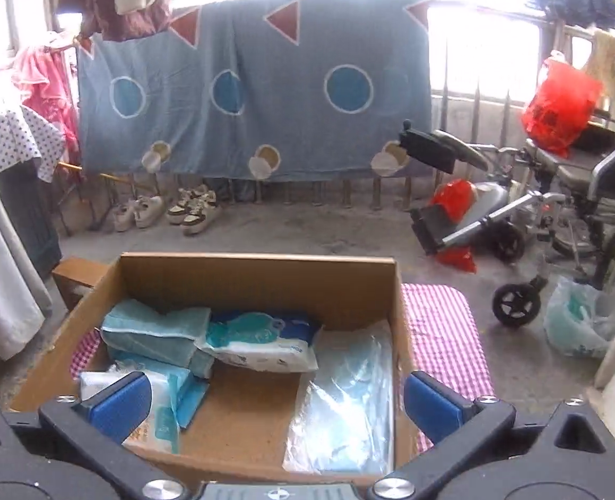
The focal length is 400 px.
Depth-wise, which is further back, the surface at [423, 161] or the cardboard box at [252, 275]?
Farther: the surface at [423, 161]
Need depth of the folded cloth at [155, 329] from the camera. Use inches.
Depth: 17.6 inches.
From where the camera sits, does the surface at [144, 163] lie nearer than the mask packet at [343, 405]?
No
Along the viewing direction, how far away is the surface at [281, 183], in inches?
Depth: 73.2 inches.
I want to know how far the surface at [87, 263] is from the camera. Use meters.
That's 1.205 meters.
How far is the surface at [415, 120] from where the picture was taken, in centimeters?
About 155.8 centimeters from the camera.
